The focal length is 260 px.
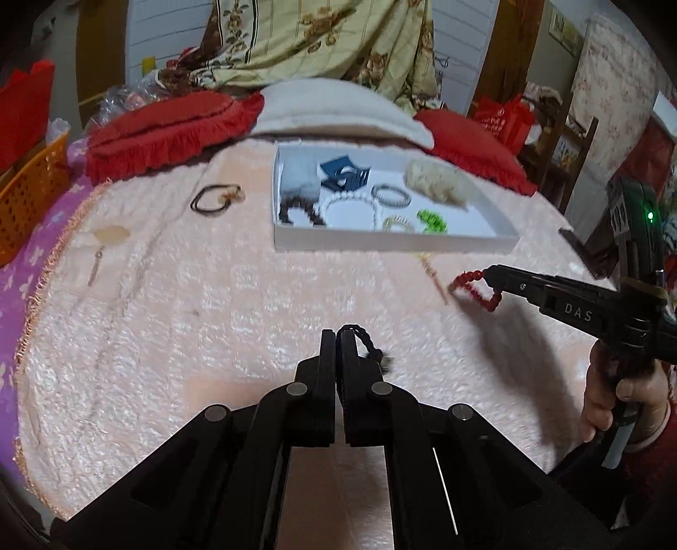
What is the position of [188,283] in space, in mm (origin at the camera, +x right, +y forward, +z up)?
(-135, 212, -6)

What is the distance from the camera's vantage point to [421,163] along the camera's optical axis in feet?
1.349

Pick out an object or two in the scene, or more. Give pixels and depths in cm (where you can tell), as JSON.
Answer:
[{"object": "pink bed cover", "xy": [212, 296], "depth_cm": 20.8}, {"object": "black cord necklace", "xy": [368, 345]}, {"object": "red beads", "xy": [474, 286]}]

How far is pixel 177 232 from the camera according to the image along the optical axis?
251mm

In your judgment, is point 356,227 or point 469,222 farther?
point 469,222

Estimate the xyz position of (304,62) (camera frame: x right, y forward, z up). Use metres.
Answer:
(-0.111, 0.709, 0.785)

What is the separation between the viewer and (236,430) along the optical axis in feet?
0.210

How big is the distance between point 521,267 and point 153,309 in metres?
0.454

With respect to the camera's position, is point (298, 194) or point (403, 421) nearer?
point (403, 421)

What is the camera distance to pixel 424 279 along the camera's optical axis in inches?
10.35

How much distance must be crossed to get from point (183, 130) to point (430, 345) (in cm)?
45.7

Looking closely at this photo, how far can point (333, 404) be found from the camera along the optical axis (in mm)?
74

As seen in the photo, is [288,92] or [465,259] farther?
[288,92]

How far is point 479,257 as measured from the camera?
0.306 meters

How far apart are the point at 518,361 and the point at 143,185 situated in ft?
1.792

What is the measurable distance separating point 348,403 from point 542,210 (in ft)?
2.354

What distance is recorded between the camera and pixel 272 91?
452 mm

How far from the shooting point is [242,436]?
63 millimetres
